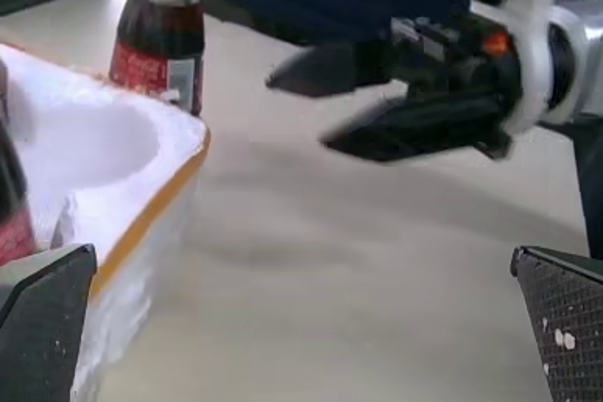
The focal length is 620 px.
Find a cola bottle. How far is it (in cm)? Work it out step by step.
Location: (158, 59)
Opposite edges: (126, 3), (201, 8)
Apparent size = √((201 - 126)² + (8 - 3)²) = 75 px
True size ≈ 3.9 cm
Distance from the camera = focal length · true size / apparent size = 620 · 3.9 / 75 = 32.2 cm
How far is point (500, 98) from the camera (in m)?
0.294
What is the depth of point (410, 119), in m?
0.284
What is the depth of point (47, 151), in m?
0.274
